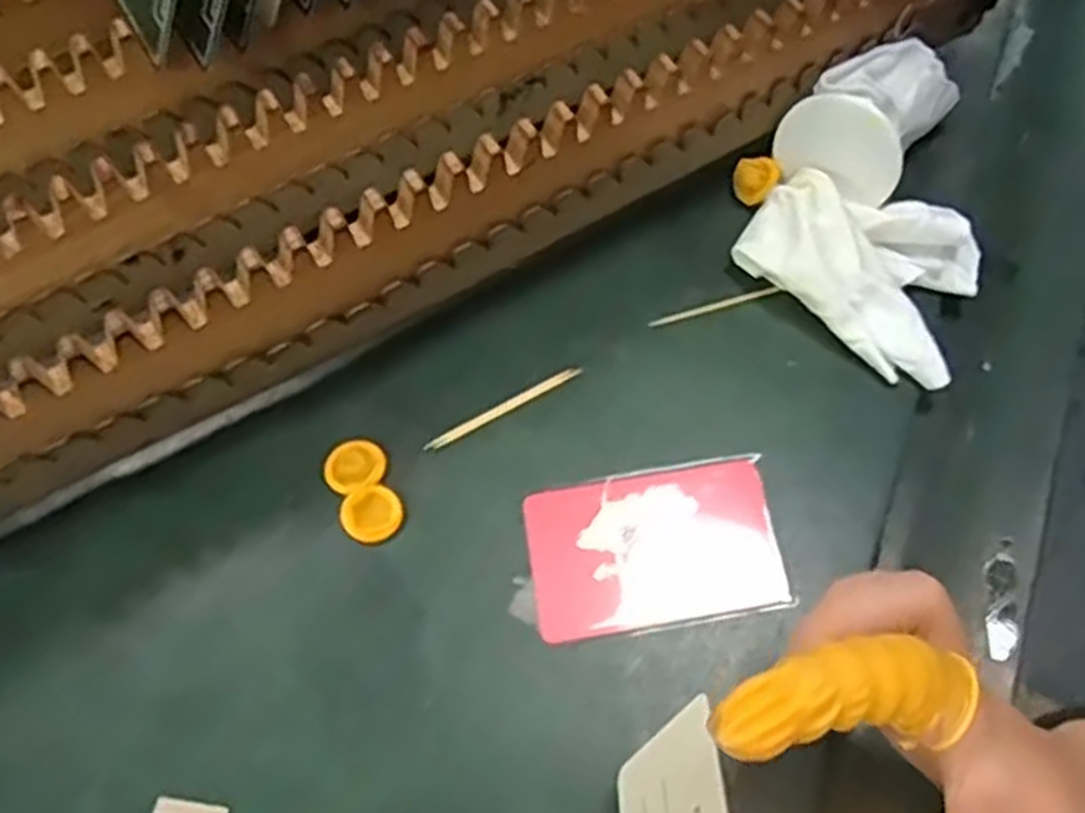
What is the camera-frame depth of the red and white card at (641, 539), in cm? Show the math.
Opposite edges: (529, 570), (774, 528)
Real size across the view ≈ 8.8 cm
Apparent size = √((774 − 529)² + (570 − 528)²) = 249 px
Focal length ≈ 940 px
Distance = focal length × real size / apparent size = 940 × 8.8 / 249 = 33.2 cm
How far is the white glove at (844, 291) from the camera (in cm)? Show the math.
Opposite edges: (745, 227), (973, 296)
Real size across the view ≈ 9.6 cm
Apparent size = √((973 − 745)² + (296 − 227)²) = 238 px
Distance = focal length × real size / apparent size = 940 × 9.6 / 238 = 37.9 cm
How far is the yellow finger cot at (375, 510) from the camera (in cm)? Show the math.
Opposite edges: (338, 515), (405, 515)
Real size across the view ≈ 2.4 cm
Apparent size = 405 − 338 = 67 px
Distance = focal length × real size / apparent size = 940 × 2.4 / 67 = 33.7 cm
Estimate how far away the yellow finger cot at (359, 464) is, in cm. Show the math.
Opposite edges: (322, 467), (388, 467)
Real size across the view ≈ 2.4 cm
Apparent size = 388 − 322 = 66 px
Distance = focal length × real size / apparent size = 940 × 2.4 / 66 = 34.2 cm
